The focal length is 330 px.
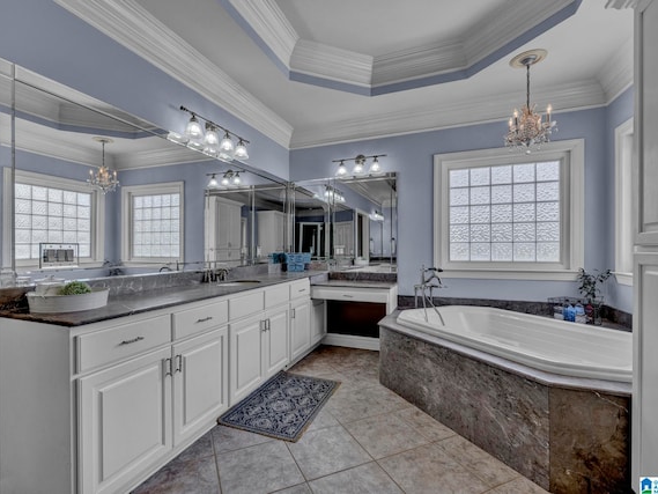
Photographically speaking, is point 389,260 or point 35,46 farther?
point 389,260

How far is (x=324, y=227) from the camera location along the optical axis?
406 centimetres

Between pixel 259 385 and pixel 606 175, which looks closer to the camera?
pixel 259 385

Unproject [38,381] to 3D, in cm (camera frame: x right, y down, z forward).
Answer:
(-120, 55, 128)

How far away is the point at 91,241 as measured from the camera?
6.06 feet

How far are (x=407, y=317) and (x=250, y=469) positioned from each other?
5.55 feet

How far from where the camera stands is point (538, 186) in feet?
10.8

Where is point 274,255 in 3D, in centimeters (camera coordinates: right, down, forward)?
(-66, 10, 390)

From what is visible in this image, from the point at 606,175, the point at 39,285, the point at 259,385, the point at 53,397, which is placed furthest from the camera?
the point at 606,175

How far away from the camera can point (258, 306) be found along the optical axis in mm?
2499

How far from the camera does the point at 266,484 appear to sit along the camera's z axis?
1600mm

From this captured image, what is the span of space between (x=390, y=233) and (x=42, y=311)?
10.2 ft

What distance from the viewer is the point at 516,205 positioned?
11.1 feet

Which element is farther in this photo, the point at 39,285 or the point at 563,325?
the point at 563,325

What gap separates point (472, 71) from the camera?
9.31ft

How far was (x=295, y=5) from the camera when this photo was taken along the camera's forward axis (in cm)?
230

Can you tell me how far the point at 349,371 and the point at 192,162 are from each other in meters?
2.29

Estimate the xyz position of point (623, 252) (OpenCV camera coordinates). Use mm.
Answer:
(2459, 49, 2852)

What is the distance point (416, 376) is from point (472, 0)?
2.68 metres

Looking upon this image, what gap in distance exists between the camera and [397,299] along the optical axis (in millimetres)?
3644

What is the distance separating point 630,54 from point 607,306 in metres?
1.99

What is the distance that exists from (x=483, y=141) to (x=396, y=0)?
5.54 ft

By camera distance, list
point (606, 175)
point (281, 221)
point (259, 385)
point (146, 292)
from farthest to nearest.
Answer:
1. point (281, 221)
2. point (606, 175)
3. point (259, 385)
4. point (146, 292)
